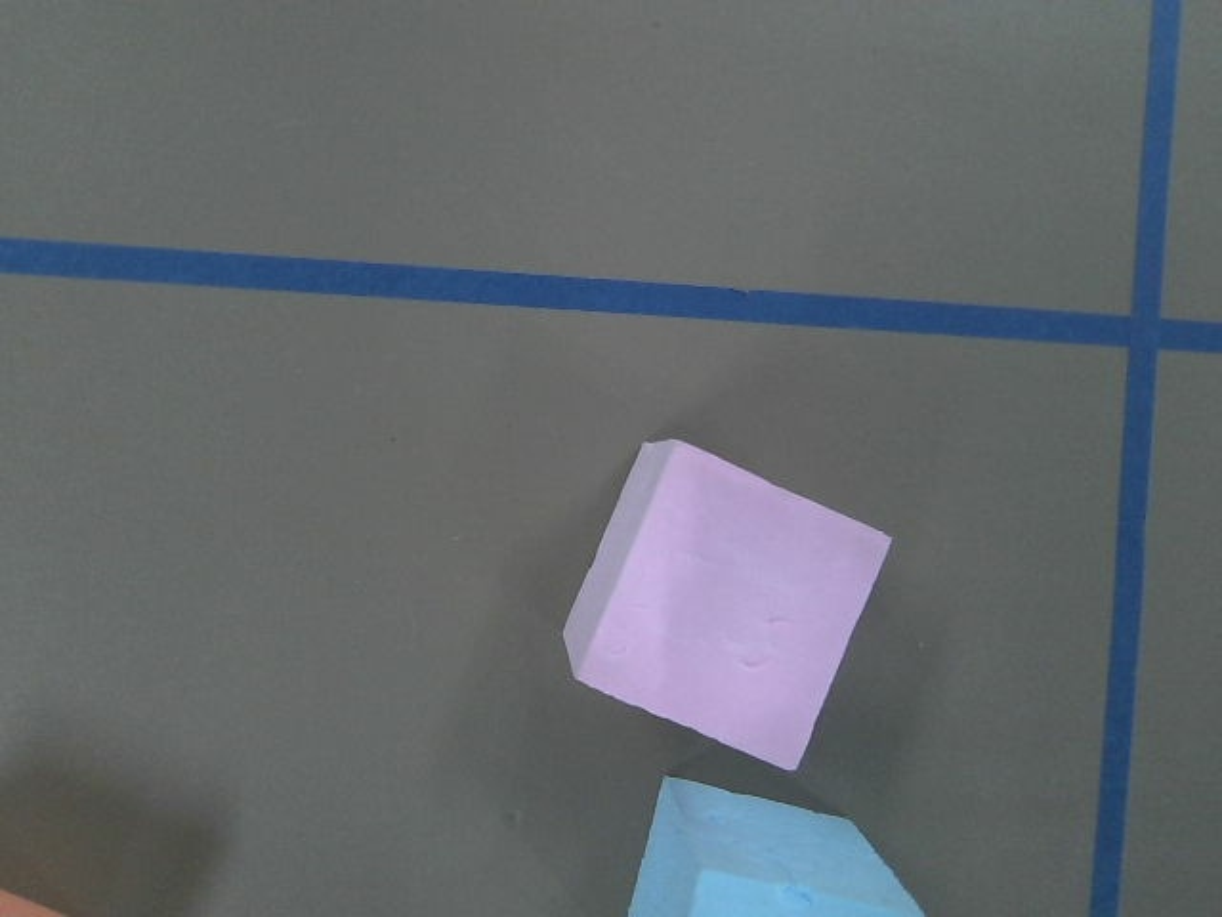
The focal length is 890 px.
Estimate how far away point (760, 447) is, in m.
0.27
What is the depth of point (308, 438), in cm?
26.1
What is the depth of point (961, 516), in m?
0.28
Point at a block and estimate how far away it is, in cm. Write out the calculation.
Location: (728, 587)
Opposite edges: (671, 719), (770, 484)
Size in the image = √((770 − 671)² + (719 − 484)²) = 255 px
Actual size ≈ 6.2 cm
Depth = focal length × actual size / size in the image = 890 × 6.2 / 255 = 21.6 cm
